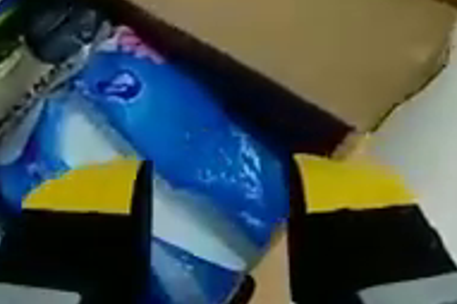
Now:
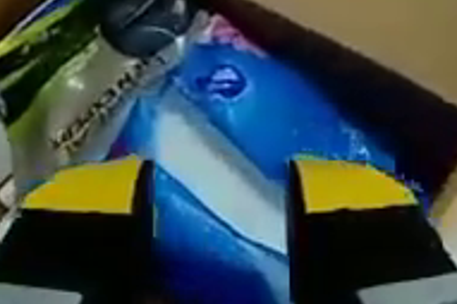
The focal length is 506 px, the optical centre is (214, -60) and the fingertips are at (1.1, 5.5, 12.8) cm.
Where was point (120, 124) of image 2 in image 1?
[32, 124]
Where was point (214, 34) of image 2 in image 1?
[119, 43]
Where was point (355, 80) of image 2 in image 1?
[242, 86]
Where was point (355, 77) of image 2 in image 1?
[242, 84]
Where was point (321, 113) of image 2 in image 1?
[212, 117]
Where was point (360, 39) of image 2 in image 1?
[249, 51]
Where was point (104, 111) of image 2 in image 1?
[20, 112]
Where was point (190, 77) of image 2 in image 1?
[91, 81]
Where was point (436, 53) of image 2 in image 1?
[322, 63]
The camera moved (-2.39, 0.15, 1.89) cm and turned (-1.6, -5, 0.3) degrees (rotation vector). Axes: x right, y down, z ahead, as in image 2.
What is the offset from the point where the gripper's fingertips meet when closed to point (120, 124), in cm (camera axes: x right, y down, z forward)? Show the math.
In image 1: (32, 124)
Lens distortion: too large to triangulate
Depth by eye ≈ 19.0 cm
Right of the camera ≈ -3.8 cm
Down from the camera ≈ 7.4 cm
From the fingertips = (right, down, depth) − fingertips = (-3.8, 7.4, 19.0) − (1.1, 5.5, 12.8) = (-4.9, 1.9, 6.2) cm
Between the fingers? no
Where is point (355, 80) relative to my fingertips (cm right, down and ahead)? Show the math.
In image 1: (242, 86)
Lens distortion: too large to triangulate
Depth by eye ≈ 18.0 cm
Right of the camera ≈ 5.3 cm
Down from the camera ≈ 5.3 cm
From the fingertips = (right, down, depth) − fingertips = (5.3, 5.3, 18.0) − (1.1, 5.5, 12.8) = (4.2, -0.2, 5.2) cm
Between the fingers? no
